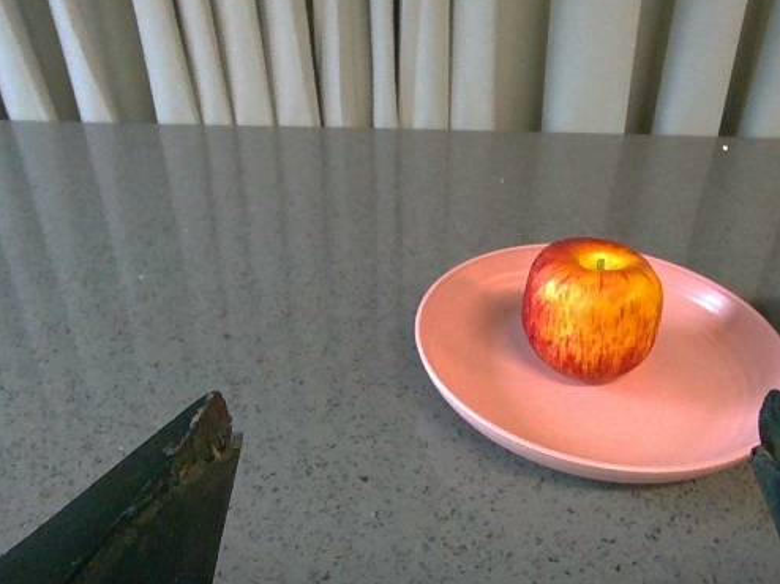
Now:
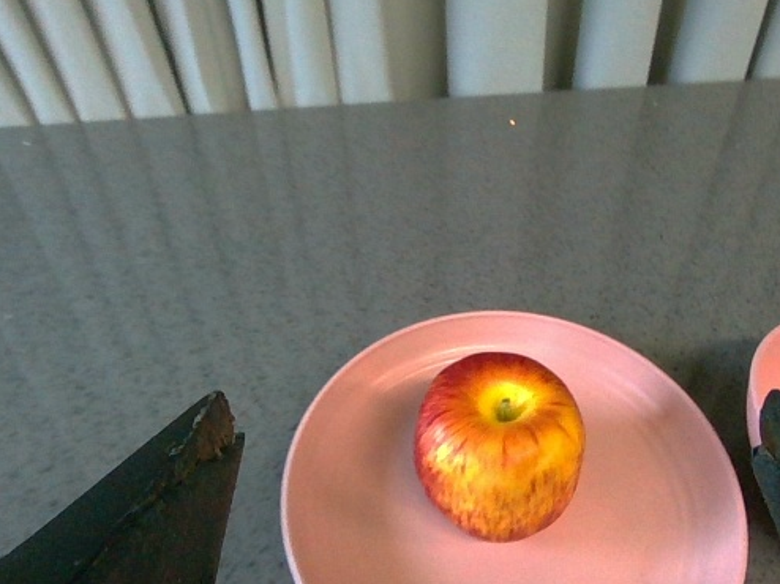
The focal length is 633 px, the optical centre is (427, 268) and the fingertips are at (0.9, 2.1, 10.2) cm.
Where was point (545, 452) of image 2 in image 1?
[633, 287]
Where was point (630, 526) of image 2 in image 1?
[697, 390]
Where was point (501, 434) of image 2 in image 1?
[599, 272]
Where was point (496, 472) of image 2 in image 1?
[594, 295]
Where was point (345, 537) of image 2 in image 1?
[460, 370]
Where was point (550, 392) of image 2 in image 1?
[637, 258]
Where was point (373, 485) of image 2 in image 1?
[482, 349]
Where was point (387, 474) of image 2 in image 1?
[493, 344]
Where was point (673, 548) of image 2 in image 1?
[734, 407]
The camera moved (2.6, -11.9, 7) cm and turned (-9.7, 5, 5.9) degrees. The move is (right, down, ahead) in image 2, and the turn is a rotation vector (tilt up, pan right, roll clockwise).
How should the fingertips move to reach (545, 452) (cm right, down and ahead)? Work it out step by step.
Same point in image 1: (633, 287)
Lens distortion: small
Corrected for the turn = (633, 287) rotated by (9.7, -5, -5.9) degrees = (571, 162)
Parallax in y = 162 - 452 = -290 px
Pixels from centre = 162 - 268 = -106 px
Depth = (focal length * move down - pixels from centre * move ahead) / parallax = (633 * (-11.9) - (-106) * 7) / (-290) = (-7532.7 - (-742)) / (-290) = -6790.7 / (-290) = 23.4 cm
Right of the camera = (x - centre x) * depth / focal length = (545 - 427) * 23.4 / 633 = 4.4 cm
Down from the camera = (y - centre y) * depth / focal length = (452 - 268) * 23.4 / 633 = 6.8 cm
Offset = (right, down, depth) - fingertips = (4.4, 6.8, 23.4) - (0.9, 2.1, 10.2) = (3.5, 4.7, 13.2) cm
Between the fingers? no
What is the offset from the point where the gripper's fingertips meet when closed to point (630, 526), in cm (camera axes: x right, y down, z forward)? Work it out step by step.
Same point in image 1: (697, 390)
Lens distortion: small
Corrected for the turn = (697, 390) rotated by (9.7, -5, -5.9) degrees = (636, 255)
Parallax in y = 255 - 526 = -271 px
Pixels from centre = 255 - 268 = -13 px
Depth = (focal length * move down - pixels from centre * move ahead) / parallax = (633 * (-11.9) - (-13) * 7) / (-271) = (-7532.7 - (-91)) / (-271) = -7441.7 / (-271) = 27.5 cm
Right of the camera = (x - centre x) * depth / focal length = (630 - 427) * 27.5 / 633 = 8.8 cm
Down from the camera = (y - centre y) * depth / focal length = (526 - 268) * 27.5 / 633 = 11.2 cm
Offset = (right, down, depth) - fingertips = (8.8, 11.2, 27.5) - (0.9, 2.1, 10.2) = (7.9, 9.1, 17.3) cm
Between the fingers? no
